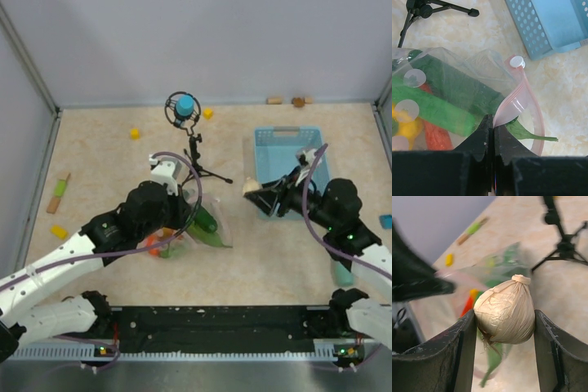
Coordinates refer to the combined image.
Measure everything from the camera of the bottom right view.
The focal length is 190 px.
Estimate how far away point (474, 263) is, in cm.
60.5
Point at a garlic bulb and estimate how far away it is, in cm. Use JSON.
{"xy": [505, 311], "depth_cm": 12.5}
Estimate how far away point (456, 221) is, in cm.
78.4
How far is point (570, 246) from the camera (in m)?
0.369
